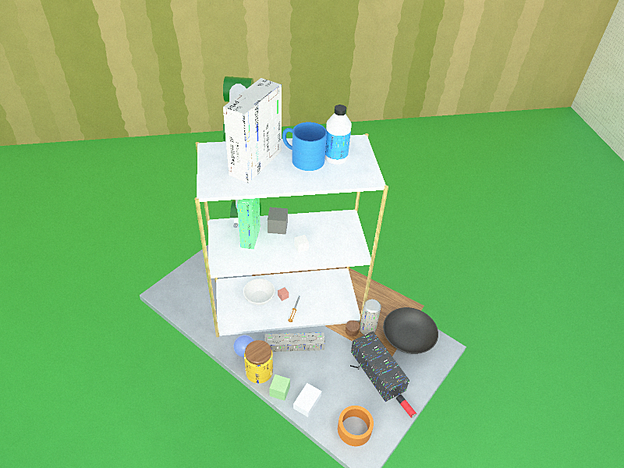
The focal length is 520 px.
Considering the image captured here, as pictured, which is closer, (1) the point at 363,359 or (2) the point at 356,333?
(1) the point at 363,359

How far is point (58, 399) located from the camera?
2.42 metres

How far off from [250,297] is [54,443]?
4.135 feet

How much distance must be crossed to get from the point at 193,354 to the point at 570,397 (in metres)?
1.86

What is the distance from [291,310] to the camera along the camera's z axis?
174.6 cm

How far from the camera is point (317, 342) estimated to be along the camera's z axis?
1630 millimetres

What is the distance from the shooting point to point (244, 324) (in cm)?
169.9

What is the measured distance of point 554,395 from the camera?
8.336ft

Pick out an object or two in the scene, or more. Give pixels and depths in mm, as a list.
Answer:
- battery [405, 405]: 1513 mm
- ball [242, 344]: 1584 mm
- block [278, 221]: 1552 mm
- can [370, 316]: 1620 mm

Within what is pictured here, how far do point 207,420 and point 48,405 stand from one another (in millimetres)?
737

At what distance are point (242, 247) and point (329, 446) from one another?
0.61 m

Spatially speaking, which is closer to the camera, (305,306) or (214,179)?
(214,179)

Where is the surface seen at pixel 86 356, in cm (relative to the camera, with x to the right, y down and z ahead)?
(-111.6, 60.7, 258.2)

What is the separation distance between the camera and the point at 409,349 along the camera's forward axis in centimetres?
166.1

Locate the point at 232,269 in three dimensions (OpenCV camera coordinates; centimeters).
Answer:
(-22.7, 10.1, 148.3)

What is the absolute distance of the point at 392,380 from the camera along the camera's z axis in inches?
59.75

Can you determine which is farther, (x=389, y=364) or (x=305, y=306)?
(x=305, y=306)

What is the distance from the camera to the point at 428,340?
168.1 cm
